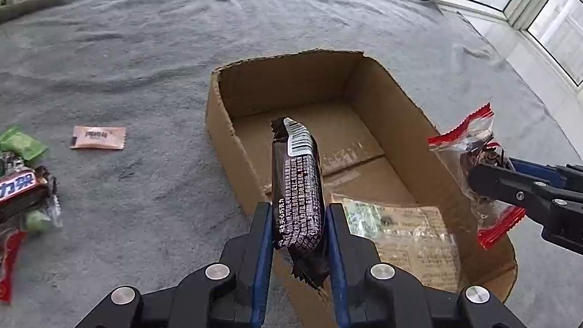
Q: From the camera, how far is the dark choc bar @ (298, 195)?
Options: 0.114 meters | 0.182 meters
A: 0.114 meters
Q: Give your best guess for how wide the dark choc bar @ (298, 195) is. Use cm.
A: 1.9 centimeters
